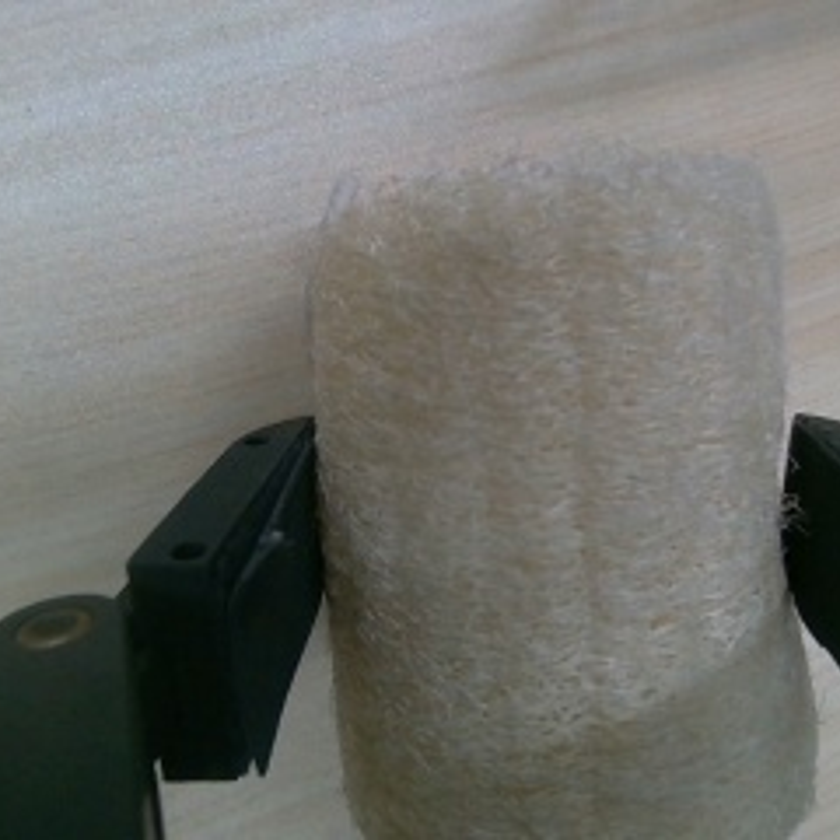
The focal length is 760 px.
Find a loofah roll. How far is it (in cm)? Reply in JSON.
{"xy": [554, 509], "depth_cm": 6.5}
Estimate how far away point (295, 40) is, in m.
0.114
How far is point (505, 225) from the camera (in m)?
0.062
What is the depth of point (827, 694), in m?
0.172
